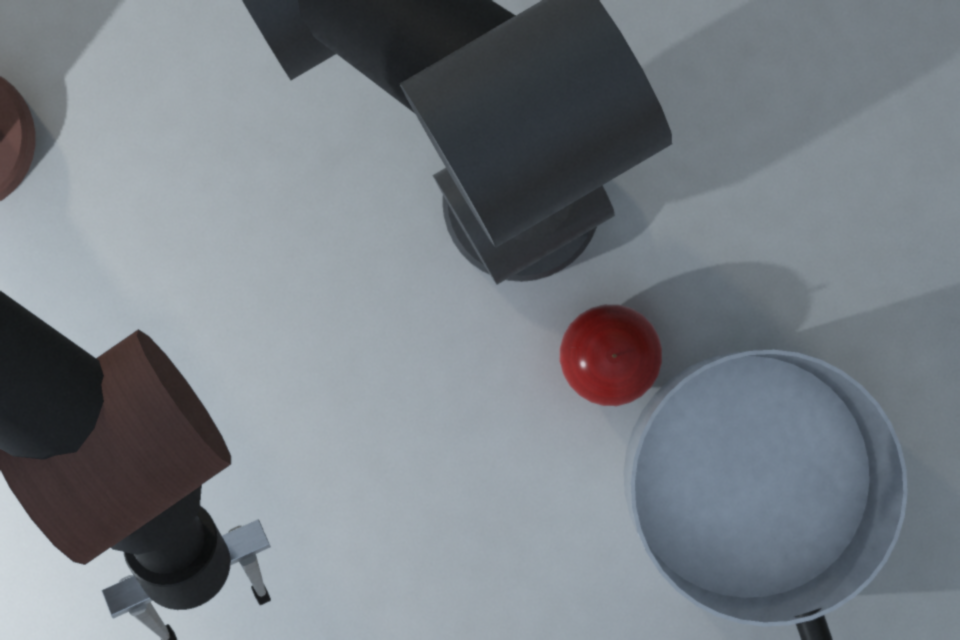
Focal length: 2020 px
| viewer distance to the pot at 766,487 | 1.57 m. |
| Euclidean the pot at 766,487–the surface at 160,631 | 0.52 m. |
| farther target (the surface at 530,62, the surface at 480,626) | The surface at 480,626. |
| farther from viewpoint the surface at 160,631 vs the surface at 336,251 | The surface at 336,251. |
